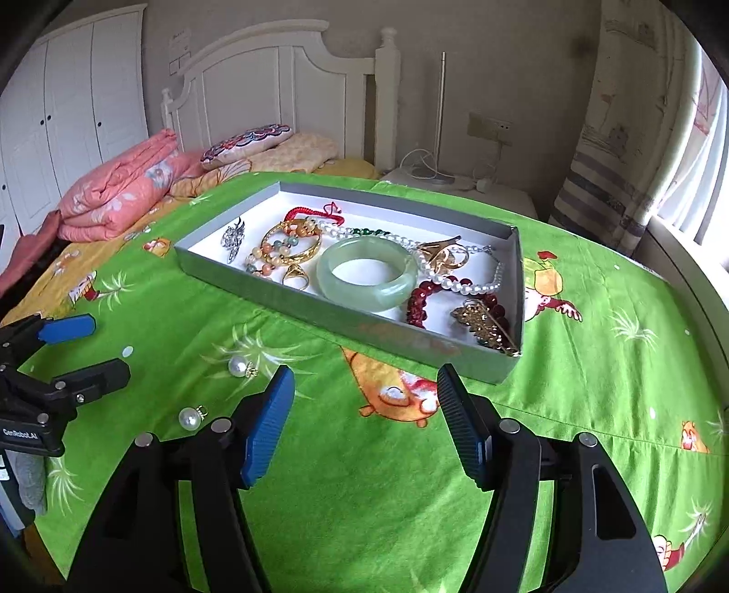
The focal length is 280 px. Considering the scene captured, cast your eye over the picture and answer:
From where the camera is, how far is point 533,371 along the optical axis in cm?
16.2

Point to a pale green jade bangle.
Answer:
[367, 273]

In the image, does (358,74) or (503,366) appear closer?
(503,366)

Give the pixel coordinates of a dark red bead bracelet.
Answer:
(428, 301)

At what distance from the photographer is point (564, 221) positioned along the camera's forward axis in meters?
0.59

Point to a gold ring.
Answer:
(296, 273)

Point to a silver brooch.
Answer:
[233,237]

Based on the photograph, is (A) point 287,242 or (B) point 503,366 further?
(A) point 287,242

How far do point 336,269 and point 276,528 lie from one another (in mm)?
196

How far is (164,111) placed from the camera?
115.1 cm

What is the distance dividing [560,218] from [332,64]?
958 millimetres

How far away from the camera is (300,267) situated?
0.23m

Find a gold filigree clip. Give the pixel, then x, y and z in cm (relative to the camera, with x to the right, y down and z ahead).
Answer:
(485, 325), at (7.6, 1.5, 16.8)

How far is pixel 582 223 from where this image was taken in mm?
548

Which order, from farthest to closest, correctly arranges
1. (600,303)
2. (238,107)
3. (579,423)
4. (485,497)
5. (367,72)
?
(238,107), (367,72), (600,303), (579,423), (485,497)

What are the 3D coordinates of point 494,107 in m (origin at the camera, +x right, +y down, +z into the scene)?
(0.441, -0.670, 0.724)

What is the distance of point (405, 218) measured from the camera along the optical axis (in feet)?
0.96

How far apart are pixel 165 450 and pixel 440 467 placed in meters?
0.12

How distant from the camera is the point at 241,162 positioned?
0.80 meters

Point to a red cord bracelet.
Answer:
(315, 212)

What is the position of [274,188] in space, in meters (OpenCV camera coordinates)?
(-0.117, -0.145, 0.327)

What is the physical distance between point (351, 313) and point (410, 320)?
0.04 metres

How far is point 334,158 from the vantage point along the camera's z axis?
3.345 feet
